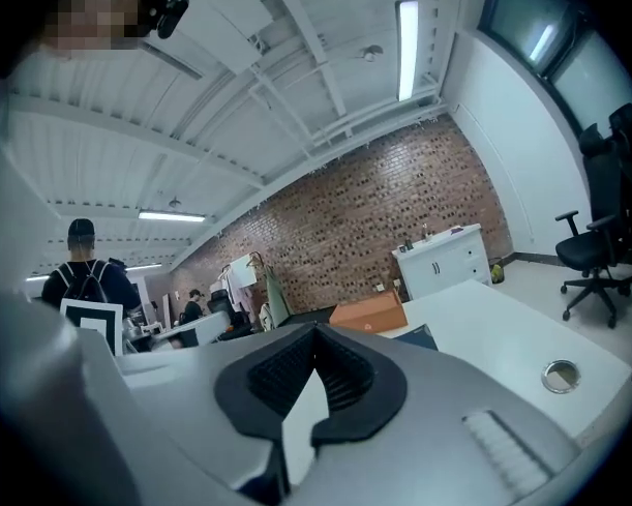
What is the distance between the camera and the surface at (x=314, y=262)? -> ~241.9 centimetres
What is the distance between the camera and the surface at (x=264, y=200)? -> ~271.3 centimetres
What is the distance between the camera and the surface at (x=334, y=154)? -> ~212.9 centimetres
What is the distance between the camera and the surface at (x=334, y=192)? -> ~222.3 centimetres
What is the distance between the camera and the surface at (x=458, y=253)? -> ~130.5 centimetres
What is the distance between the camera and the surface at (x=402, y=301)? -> ~195.4 centimetres
